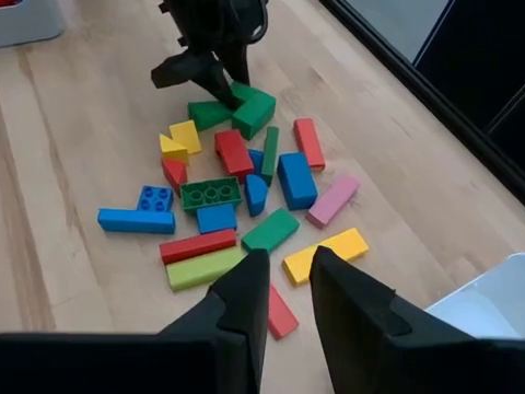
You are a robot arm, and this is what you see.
Q: If paint floods the photo upward from the bottom, does the long green block near (198, 269) stay clear of it longer than the pink bar near (337, 196)?
[A] yes
[B] no
A: B
Q: Excluding the object nearer the left edge of the view, which one remains, the long green block near (198, 269) or the pink bar near (337, 196)?
[A] the pink bar
[B] the long green block
A: A
Q: Which of the long green block near (198, 269) or the stray blue block near (298, 184) leaves more empty space between itself and the top of the image?
[A] the stray blue block
[B] the long green block
A: B
Q: If a tool must reach the long green block near (198, 269) from the side facing the pink bar near (337, 196), is that right or left, from the camera's view?
[A] left
[B] right
A: B
